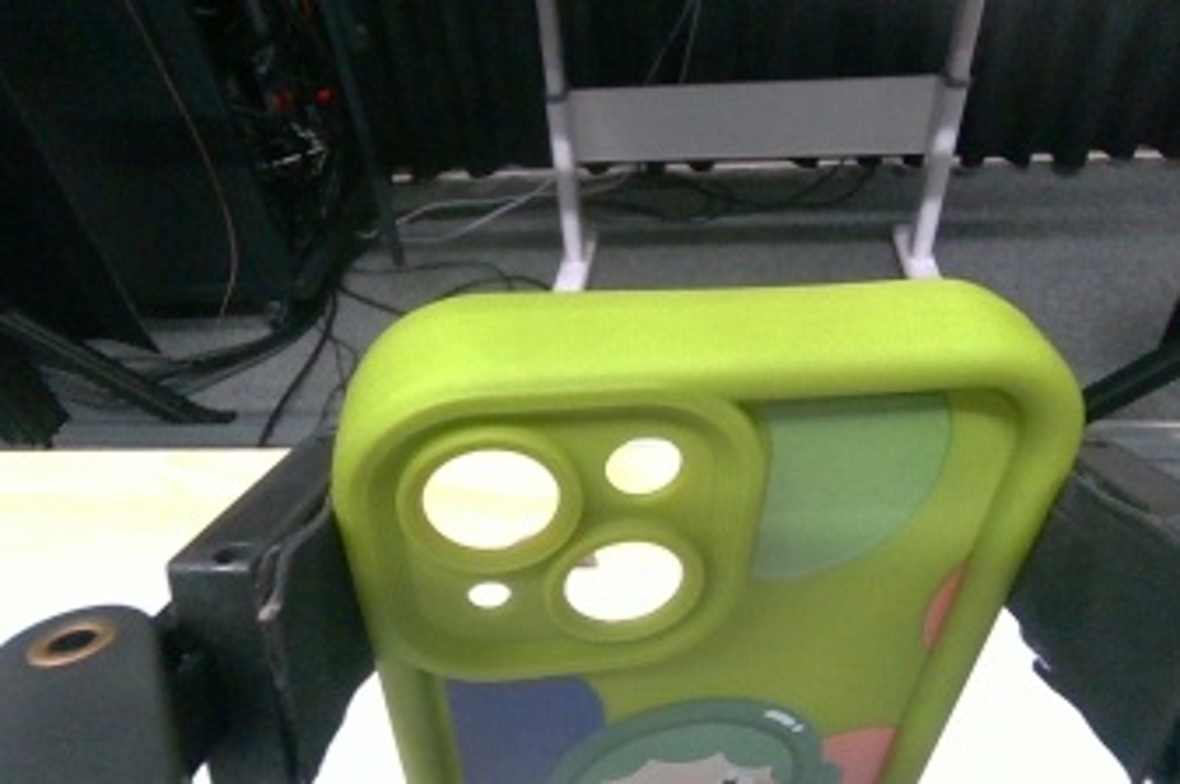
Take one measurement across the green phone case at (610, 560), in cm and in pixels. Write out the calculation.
Actual span ≈ 7.0 cm
Opposite edges: (351, 560), (1024, 560)
Span in the image = 1024 - 351 = 673 px
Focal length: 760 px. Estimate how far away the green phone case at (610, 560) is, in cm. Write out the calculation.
Distance from the camera = focal length · actual span / span in the image = 760 · 7.0 / 673 = 7.9 cm
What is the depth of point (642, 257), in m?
1.762
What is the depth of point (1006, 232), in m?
1.744
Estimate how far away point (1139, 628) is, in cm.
7.1
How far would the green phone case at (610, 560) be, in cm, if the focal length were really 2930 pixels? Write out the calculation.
Distance from the camera = focal length · actual span / span in the image = 2930 · 7.0 / 673 = 30.5 cm
